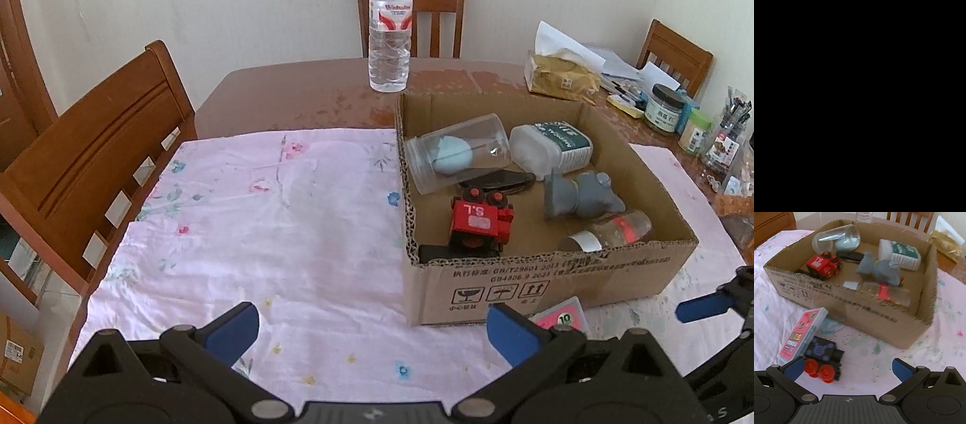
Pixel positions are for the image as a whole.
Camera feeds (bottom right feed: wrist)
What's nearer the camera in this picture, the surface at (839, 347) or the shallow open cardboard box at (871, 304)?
The shallow open cardboard box at (871, 304) is nearer the lens.
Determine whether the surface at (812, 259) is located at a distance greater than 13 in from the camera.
No
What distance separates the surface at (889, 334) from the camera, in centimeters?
That's 16.8 cm.
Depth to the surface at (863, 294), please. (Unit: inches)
Looks like 5.3 in.
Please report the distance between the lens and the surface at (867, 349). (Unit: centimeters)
Its depth is about 19.0 cm.
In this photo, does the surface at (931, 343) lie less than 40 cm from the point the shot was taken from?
Yes
